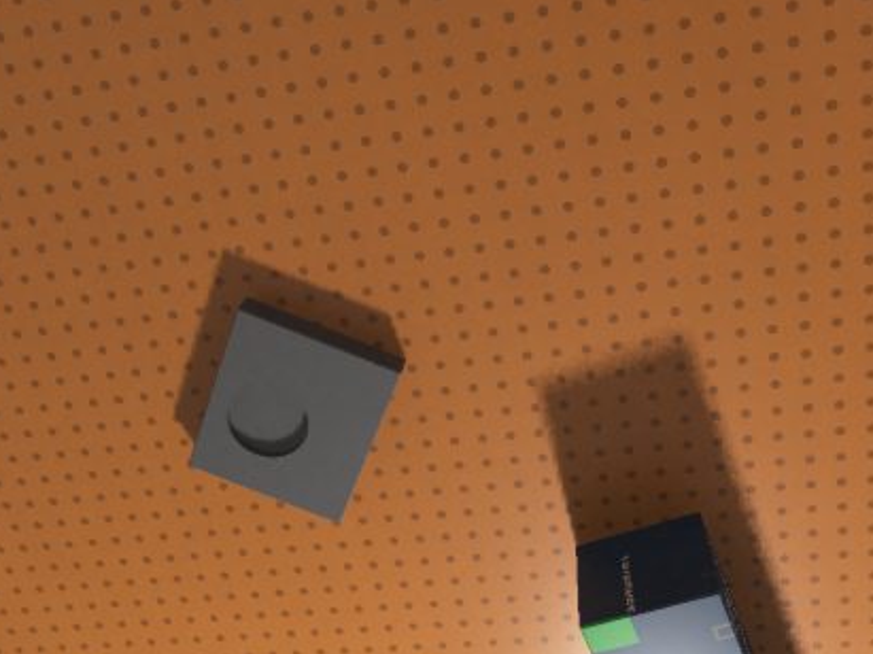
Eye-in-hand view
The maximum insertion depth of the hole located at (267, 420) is 0.3 cm.
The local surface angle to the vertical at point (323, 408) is 90 degrees.
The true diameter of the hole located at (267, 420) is 3.1 cm.
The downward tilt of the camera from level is 65 degrees.
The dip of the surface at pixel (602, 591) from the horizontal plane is 90 degrees.
